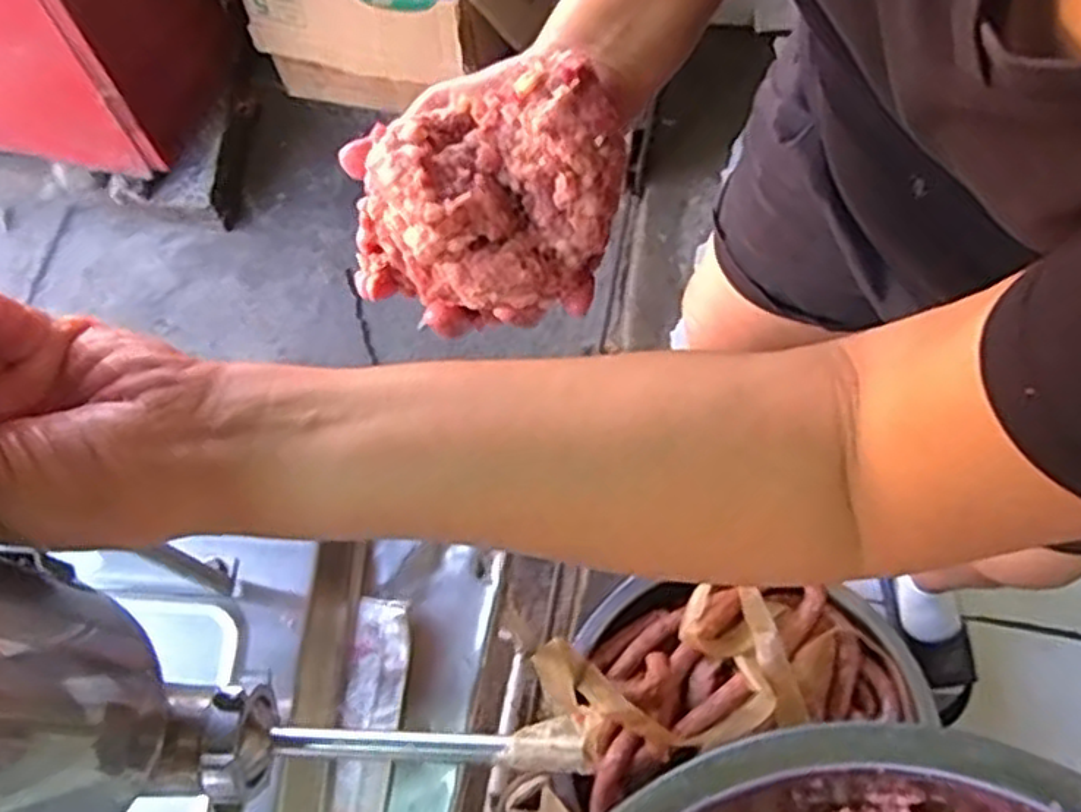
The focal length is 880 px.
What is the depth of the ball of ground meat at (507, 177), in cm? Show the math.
Endpoints: (531, 57), (531, 325)
Real size ≈ 11.4 cm
Size in the image = 325 − 57 = 268 px
Distance from the camera = focal length × real size / size in the image = 880 × 11.4 / 268 = 37.4 cm
